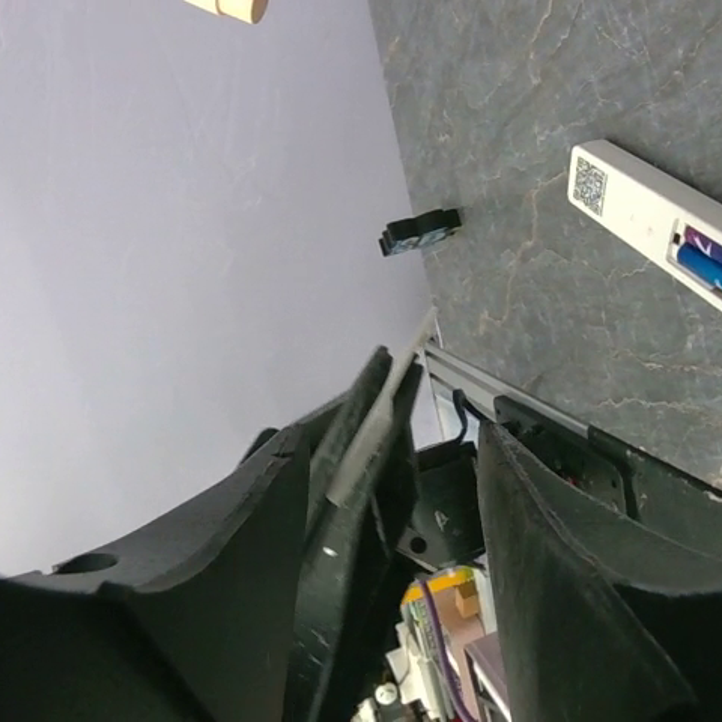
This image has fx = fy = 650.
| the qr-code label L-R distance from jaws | 4.2 inches right |
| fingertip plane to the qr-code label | 8.8 inches |
